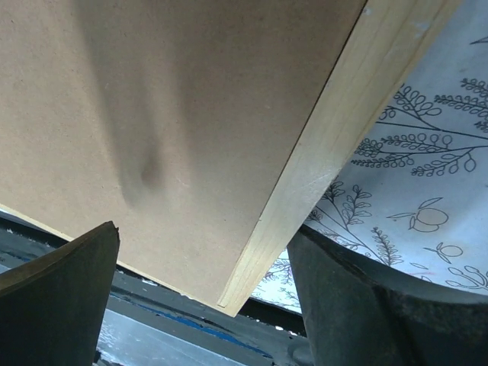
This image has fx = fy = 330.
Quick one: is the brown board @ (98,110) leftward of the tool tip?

yep

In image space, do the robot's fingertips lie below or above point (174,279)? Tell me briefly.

In the photo, the robot's fingertips are above point (174,279).

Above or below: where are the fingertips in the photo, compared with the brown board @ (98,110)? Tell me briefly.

The fingertips appear below the brown board @ (98,110) in the photo.

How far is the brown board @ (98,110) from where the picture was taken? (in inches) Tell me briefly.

Looking through the camera, the brown board @ (98,110) is about 4.8 inches away.

